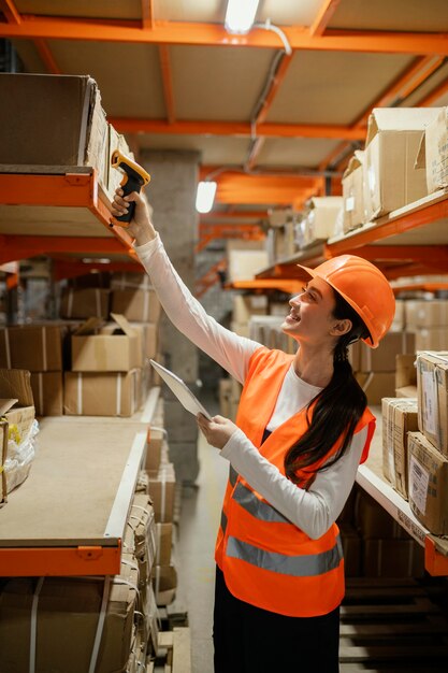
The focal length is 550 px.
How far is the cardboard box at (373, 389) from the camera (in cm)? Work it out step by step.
Endpoints: (357, 379), (395, 379)
Physical size ≈ 28.6 cm
Apparent size = 395 − 357 = 38 px
Distance from the camera = focal length × physical size / apparent size = 550 × 28.6 / 38 = 413.9 cm
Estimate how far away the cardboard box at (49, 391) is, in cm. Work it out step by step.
Endpoints: (46, 371), (46, 416)
Physical size ≈ 27.9 cm
Apparent size = 416 − 371 = 45 px
Distance from the camera = focal length × physical size / apparent size = 550 × 27.9 / 45 = 341.0 cm
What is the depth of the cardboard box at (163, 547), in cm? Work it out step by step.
Endpoints: (165, 523), (165, 565)
Physical size ≈ 28.4 cm
Apparent size = 565 − 523 = 42 px
Distance from the camera = focal length × physical size / apparent size = 550 × 28.4 / 42 = 371.9 cm
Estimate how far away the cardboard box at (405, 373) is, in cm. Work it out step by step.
Endpoints: (406, 354), (405, 397)
Physical size ≈ 25.3 cm
Apparent size = √((406 − 405)² + (397 − 354)²) = 43 px
Distance from the camera = focal length × physical size / apparent size = 550 × 25.3 / 43 = 323.6 cm
